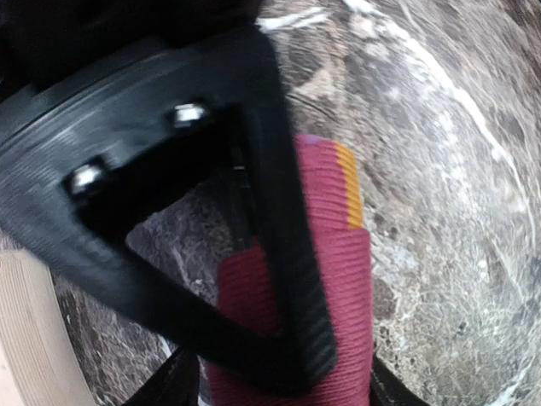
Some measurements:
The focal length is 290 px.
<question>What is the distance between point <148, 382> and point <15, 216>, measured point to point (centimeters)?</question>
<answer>around 5.6 centimeters</answer>
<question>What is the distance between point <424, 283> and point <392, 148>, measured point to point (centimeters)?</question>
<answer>around 5.0 centimeters</answer>
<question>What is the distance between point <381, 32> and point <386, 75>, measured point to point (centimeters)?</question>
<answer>around 2.1 centimeters</answer>
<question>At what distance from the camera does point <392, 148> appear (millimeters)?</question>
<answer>around 99 millimeters</answer>
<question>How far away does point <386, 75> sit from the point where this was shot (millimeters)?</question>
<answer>around 100 millimeters</answer>
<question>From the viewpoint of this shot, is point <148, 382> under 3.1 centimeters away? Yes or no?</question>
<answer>no</answer>
